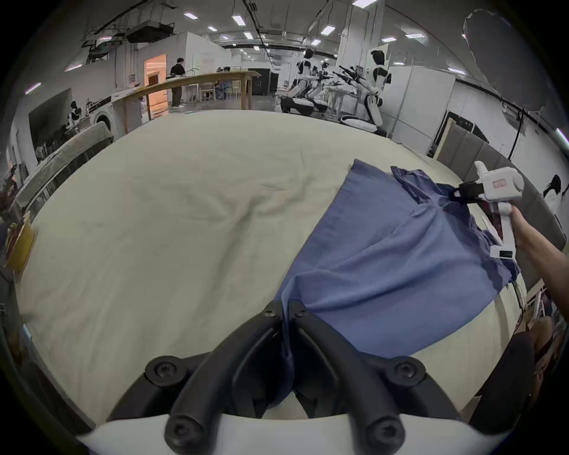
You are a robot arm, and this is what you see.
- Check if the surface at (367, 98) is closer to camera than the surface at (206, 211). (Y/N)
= N
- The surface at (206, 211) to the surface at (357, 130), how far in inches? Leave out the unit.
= 36.0
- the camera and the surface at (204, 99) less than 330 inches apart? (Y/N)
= Y
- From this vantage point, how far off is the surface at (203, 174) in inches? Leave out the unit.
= 11.2
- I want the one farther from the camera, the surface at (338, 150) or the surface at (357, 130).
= surface at (357, 130)
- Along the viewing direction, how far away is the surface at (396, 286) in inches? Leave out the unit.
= 6.8
